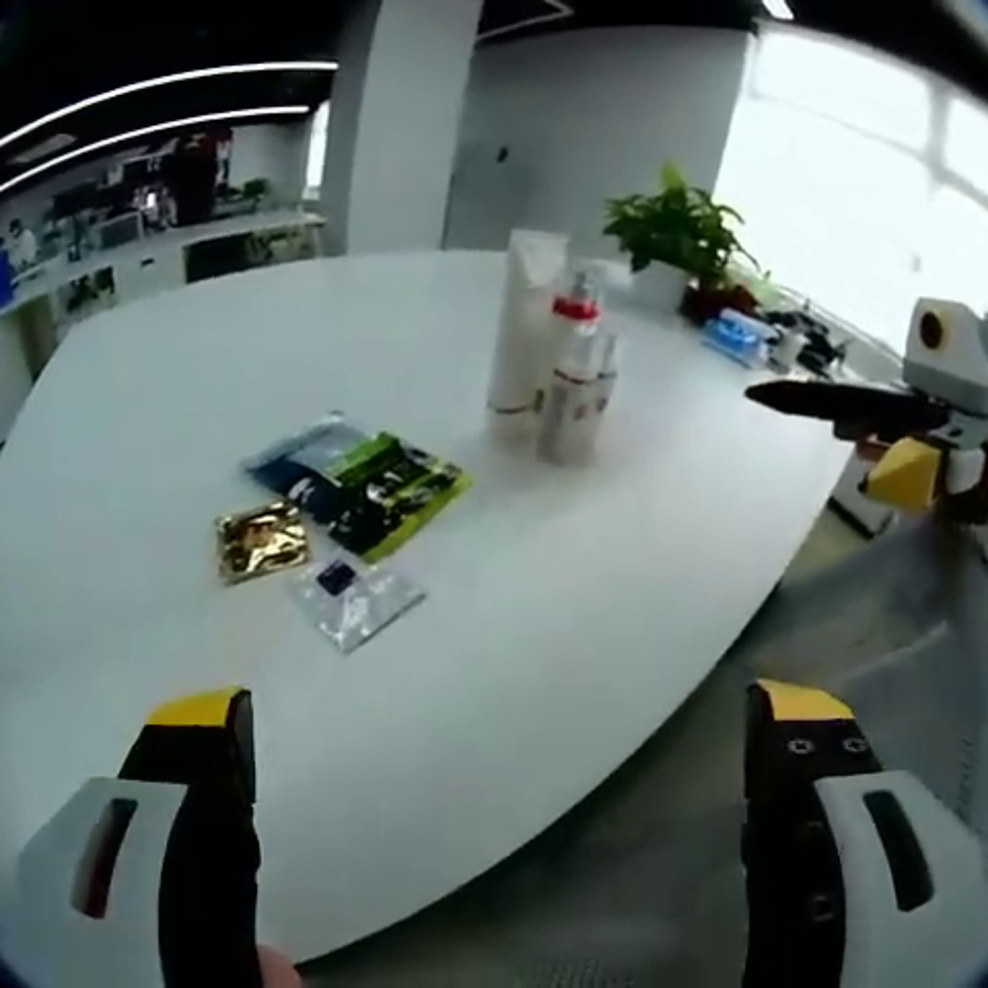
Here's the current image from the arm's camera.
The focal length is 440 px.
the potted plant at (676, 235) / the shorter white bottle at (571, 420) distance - 78.1 centimetres
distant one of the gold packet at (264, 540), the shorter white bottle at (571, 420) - The shorter white bottle
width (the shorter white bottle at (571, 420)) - 4.2 centimetres
